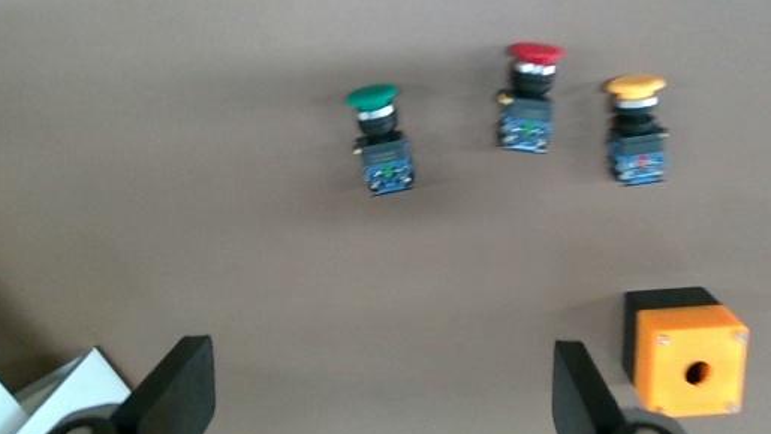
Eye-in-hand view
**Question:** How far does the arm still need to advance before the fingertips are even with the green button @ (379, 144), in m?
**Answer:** 0.273 m

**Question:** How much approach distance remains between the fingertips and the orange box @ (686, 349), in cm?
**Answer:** 26.2 cm

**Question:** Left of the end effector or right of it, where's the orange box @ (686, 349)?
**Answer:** right

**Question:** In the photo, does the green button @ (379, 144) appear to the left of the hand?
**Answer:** yes

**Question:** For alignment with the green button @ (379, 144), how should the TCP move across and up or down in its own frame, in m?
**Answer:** left: 0.022 m and up: 0.028 m

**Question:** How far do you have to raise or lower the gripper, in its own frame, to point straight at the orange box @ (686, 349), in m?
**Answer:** down: 0.129 m

